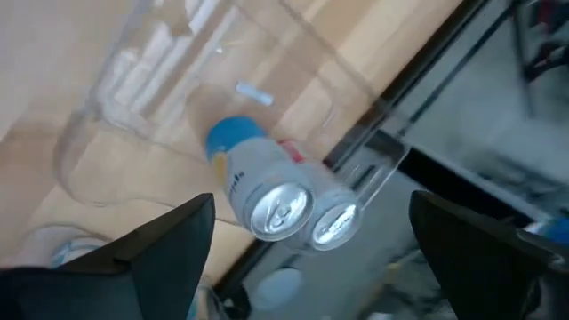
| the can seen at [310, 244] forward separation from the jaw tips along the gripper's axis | 114mm |
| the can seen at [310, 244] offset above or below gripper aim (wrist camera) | Down by 101mm |
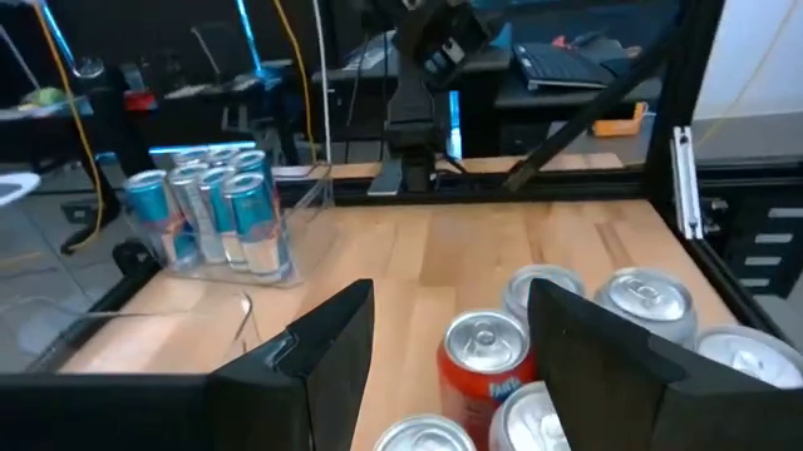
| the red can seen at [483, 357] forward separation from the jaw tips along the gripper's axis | 113mm |
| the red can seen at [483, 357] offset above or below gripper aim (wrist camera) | Down by 105mm |
